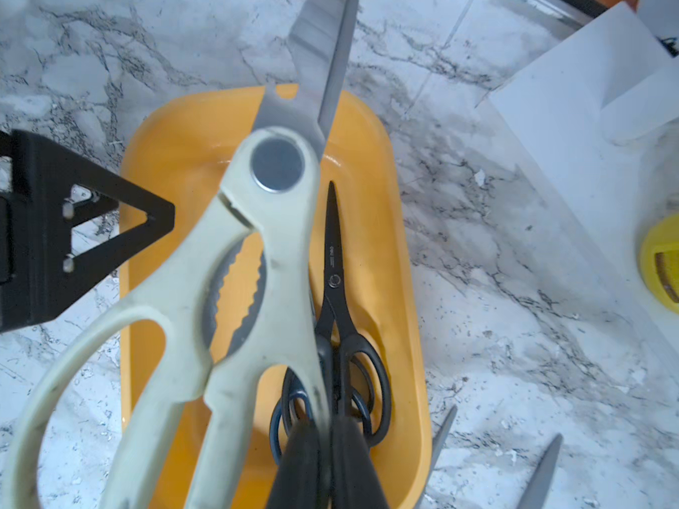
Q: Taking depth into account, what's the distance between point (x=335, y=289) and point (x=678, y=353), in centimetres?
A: About 24.7 centimetres
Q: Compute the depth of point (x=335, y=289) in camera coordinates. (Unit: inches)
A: About 9.2 inches
